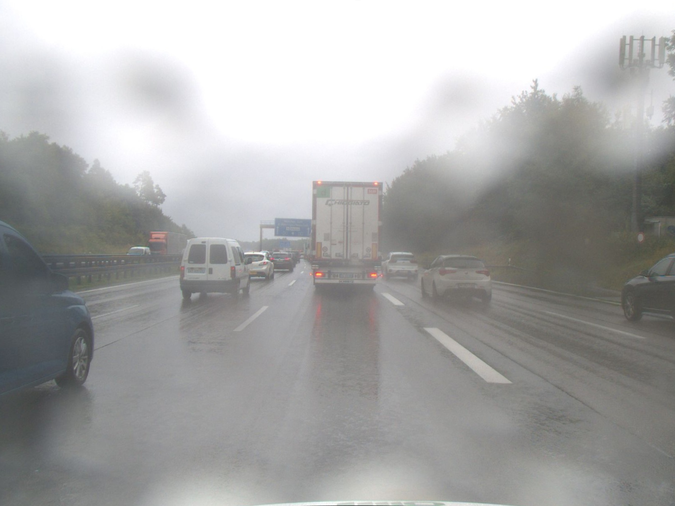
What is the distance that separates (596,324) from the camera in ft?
49.6

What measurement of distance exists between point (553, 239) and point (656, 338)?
47.8 metres

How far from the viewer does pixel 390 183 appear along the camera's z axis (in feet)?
82.0

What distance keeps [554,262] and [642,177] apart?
20.0 metres

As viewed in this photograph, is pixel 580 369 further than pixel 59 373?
Yes

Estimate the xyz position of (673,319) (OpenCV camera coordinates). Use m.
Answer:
(7.32, 1.39, 14.65)

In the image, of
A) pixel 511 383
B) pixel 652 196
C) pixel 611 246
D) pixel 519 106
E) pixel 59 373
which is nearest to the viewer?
pixel 59 373

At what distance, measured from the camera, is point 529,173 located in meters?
67.3

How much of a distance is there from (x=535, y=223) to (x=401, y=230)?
35485mm

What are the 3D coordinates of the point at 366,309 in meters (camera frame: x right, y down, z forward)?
(1.07, 1.99, 25.03)

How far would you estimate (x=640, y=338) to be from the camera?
12.7 metres

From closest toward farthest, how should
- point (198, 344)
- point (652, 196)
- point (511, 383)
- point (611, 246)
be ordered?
point (511, 383)
point (198, 344)
point (611, 246)
point (652, 196)

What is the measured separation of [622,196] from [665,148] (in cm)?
1307

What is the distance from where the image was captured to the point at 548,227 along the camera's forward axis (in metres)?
59.6

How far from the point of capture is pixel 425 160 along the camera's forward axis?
24.6m

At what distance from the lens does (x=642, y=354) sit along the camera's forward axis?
10429 millimetres

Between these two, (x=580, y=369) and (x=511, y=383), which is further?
(x=580, y=369)

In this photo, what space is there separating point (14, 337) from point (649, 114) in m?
61.1

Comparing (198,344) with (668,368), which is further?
(198,344)

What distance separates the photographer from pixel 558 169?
57.6 meters

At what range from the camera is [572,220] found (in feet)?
192

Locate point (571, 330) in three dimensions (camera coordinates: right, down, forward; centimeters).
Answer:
(478, 152, 1384)

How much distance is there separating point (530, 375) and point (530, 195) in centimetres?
5006
